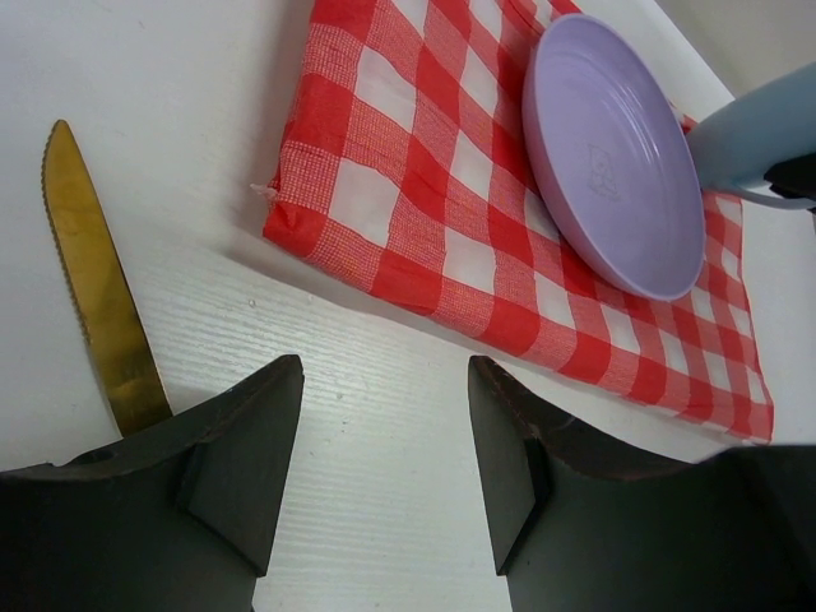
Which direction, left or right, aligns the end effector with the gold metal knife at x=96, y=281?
left
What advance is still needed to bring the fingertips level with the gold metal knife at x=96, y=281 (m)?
around 0.025 meters
